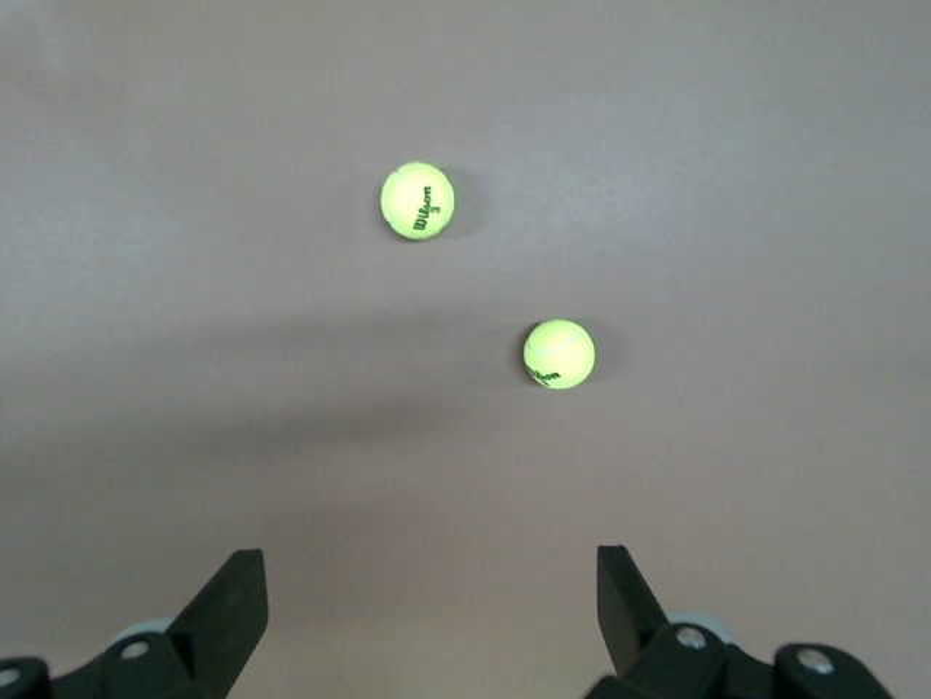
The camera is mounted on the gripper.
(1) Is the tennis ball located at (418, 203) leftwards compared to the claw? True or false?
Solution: True.
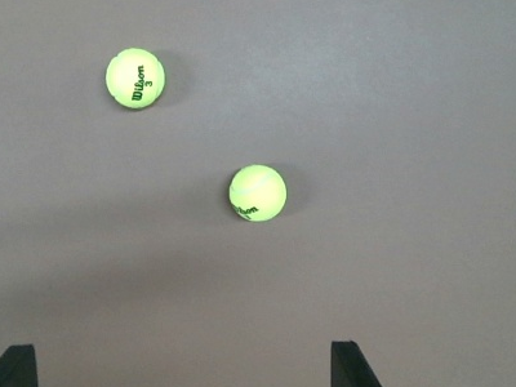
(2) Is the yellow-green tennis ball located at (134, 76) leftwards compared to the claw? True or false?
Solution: True.
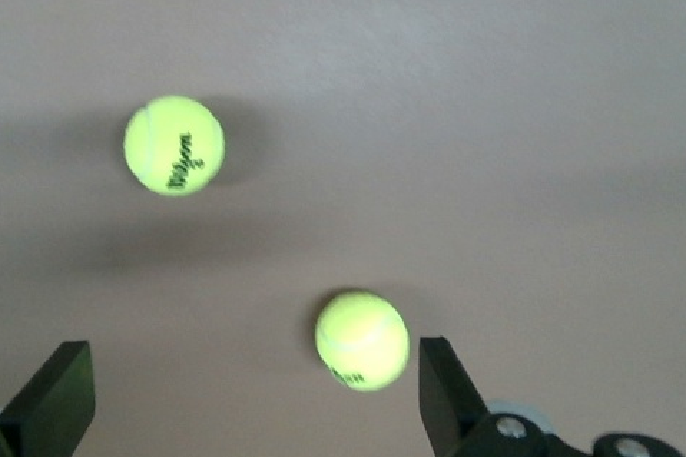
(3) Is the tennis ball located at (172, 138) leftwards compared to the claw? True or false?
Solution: True.
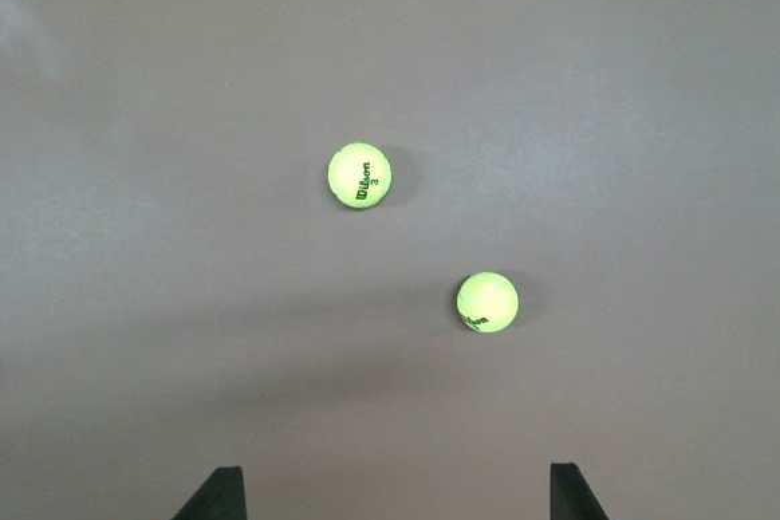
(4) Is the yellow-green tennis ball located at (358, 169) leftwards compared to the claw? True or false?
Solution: True.
